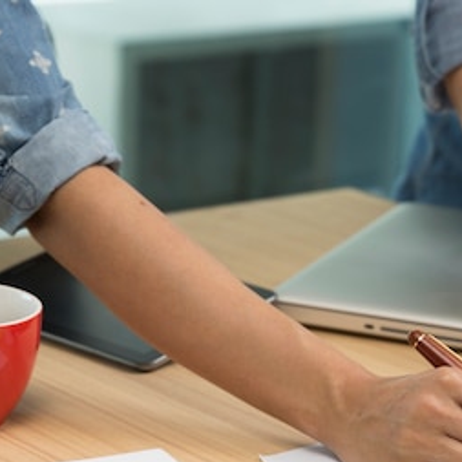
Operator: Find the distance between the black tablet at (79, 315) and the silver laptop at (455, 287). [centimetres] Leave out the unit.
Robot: 24
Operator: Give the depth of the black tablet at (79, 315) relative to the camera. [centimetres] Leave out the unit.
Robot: 147
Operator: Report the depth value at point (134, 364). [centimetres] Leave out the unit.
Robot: 141
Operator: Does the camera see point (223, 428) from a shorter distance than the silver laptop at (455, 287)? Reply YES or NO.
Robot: YES
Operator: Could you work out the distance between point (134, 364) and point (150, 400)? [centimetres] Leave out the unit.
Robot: 5
